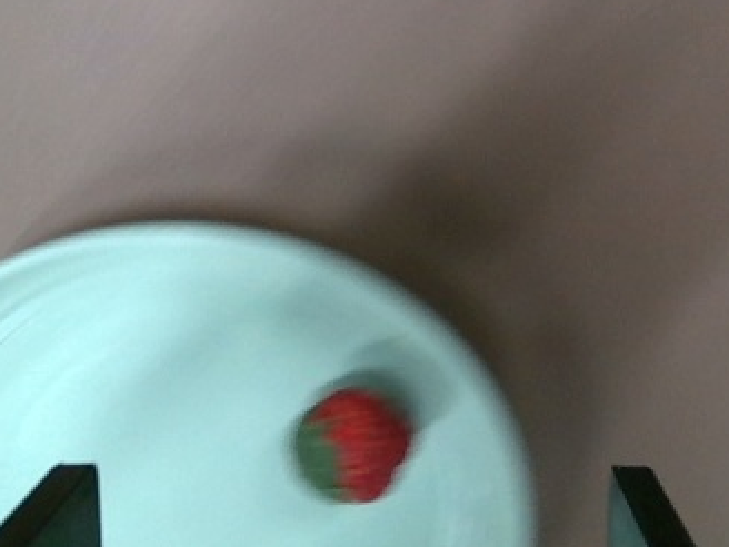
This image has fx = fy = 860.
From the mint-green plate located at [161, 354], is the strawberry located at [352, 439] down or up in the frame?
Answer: down
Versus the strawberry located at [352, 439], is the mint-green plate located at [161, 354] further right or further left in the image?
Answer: left
